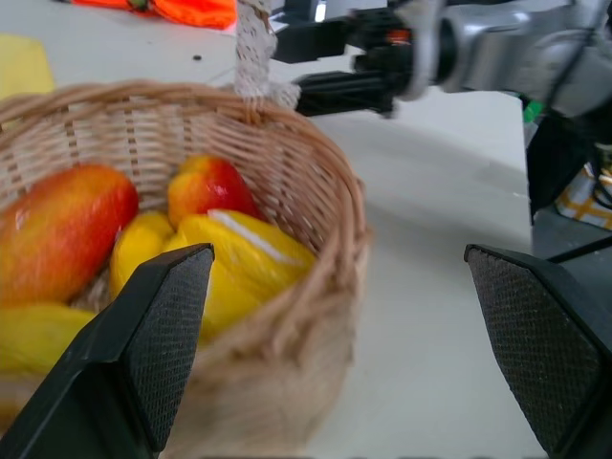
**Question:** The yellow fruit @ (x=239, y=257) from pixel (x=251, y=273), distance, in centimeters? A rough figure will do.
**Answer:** 1 centimeter

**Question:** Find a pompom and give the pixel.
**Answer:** Not found

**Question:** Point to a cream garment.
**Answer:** Not found

